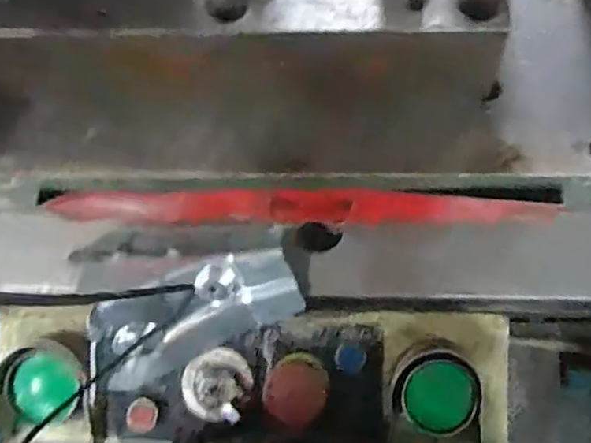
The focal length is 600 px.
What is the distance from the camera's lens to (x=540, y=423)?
1.193 meters

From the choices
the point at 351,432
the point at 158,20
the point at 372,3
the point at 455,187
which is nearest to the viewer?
the point at 372,3

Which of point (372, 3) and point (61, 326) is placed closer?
point (372, 3)

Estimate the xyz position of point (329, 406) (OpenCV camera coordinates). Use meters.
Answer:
(0.034, 0.174, 0.574)

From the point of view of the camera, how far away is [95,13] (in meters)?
0.422

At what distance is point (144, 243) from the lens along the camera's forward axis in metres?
0.615

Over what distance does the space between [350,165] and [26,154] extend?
257 mm

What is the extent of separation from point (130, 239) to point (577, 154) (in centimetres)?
42.3

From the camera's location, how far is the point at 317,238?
0.578 metres

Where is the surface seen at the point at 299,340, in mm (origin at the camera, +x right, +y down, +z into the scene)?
(7, 115, 594)

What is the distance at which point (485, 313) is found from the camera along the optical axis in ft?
1.848

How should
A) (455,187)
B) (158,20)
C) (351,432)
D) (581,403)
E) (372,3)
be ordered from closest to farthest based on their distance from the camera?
(372,3) → (158,20) → (455,187) → (351,432) → (581,403)

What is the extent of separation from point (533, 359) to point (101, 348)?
36.80 inches

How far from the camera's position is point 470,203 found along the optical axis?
1.853 ft

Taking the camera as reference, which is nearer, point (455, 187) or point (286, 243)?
point (455, 187)

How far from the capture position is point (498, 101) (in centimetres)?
44.5

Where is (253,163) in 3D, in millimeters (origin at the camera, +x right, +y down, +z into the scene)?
(-31, -46, 483)

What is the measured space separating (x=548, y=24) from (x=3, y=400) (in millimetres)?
592

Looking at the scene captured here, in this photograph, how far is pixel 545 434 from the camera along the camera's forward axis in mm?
1186

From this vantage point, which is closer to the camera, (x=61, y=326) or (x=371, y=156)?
(x=371, y=156)

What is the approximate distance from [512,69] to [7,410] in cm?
55.3

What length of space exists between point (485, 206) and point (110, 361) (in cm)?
37.5

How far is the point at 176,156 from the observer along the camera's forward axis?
487 millimetres
